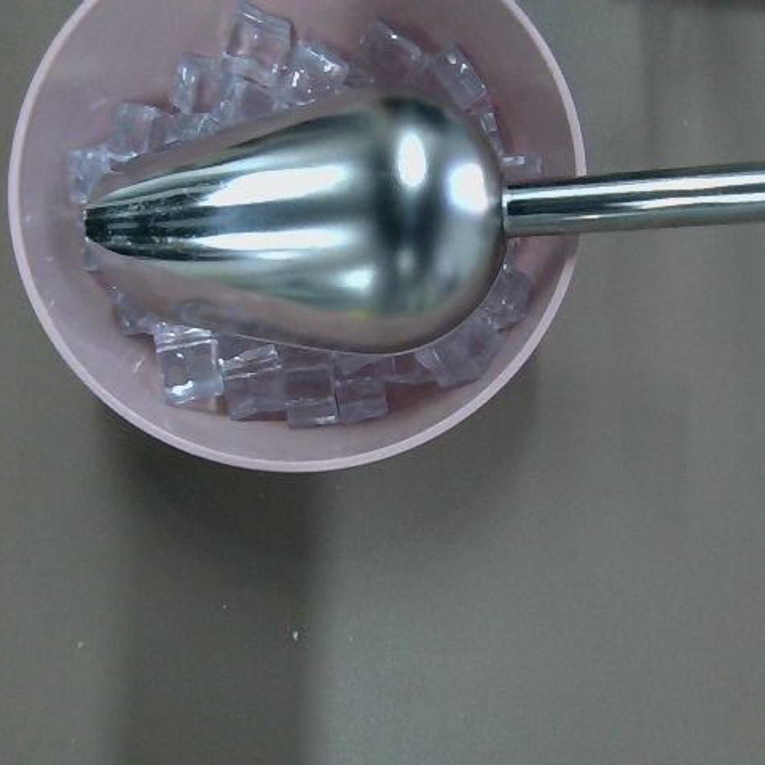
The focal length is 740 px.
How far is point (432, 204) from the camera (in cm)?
23.6
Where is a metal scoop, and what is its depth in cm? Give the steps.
Pixel: (343, 223)
Edges: (420, 98), (481, 299)
Apparent size = √((481 − 420)² + (299 − 98)²) = 210 px
Actual size ≈ 6.9 cm
Distance = focal length × actual size ÷ apparent size = 740 × 6.9 ÷ 210 = 24.3 cm
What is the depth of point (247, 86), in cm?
29.9
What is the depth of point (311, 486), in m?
0.35
